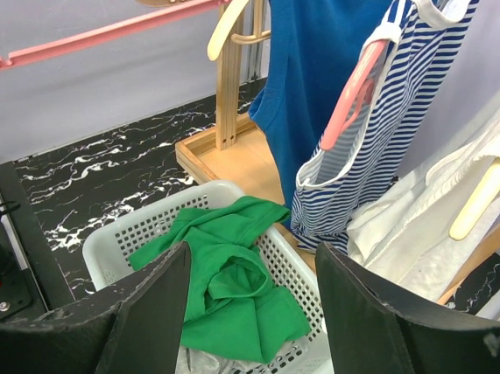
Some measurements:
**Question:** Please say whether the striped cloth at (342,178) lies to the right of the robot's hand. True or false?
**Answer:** true

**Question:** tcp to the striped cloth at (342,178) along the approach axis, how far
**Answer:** 18.3 cm

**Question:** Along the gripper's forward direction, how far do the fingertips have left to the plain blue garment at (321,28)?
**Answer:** 32.0 cm

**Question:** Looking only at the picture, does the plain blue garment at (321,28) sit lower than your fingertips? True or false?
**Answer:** false

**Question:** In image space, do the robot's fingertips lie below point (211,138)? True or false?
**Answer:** true

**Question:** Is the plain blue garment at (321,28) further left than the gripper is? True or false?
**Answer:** false

